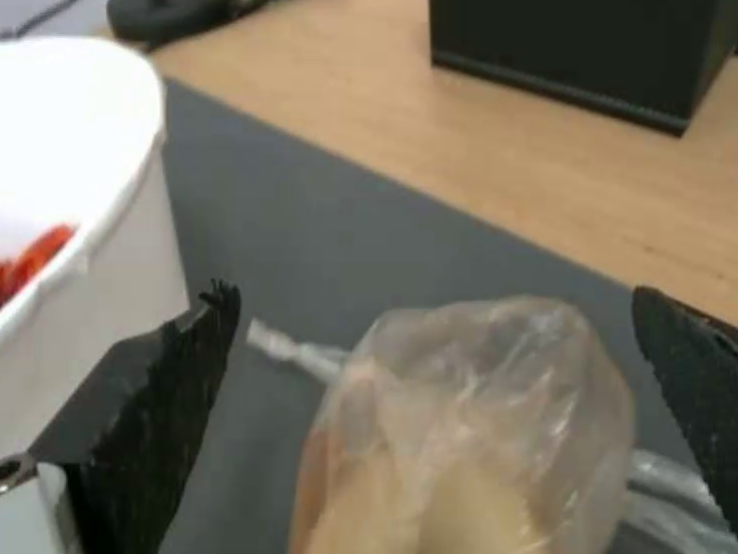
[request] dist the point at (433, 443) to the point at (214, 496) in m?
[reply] About 0.109 m.
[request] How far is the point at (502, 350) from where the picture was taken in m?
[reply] Depth: 0.130 m.
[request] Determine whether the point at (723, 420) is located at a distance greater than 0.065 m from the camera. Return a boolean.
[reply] true
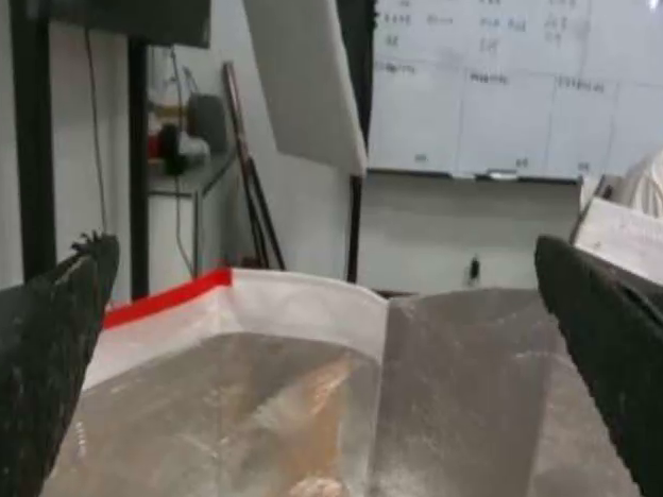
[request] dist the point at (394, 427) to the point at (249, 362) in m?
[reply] About 0.096 m.
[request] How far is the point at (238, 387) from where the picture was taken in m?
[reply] Depth: 0.310 m.
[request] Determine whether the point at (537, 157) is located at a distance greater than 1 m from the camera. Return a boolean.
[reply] true
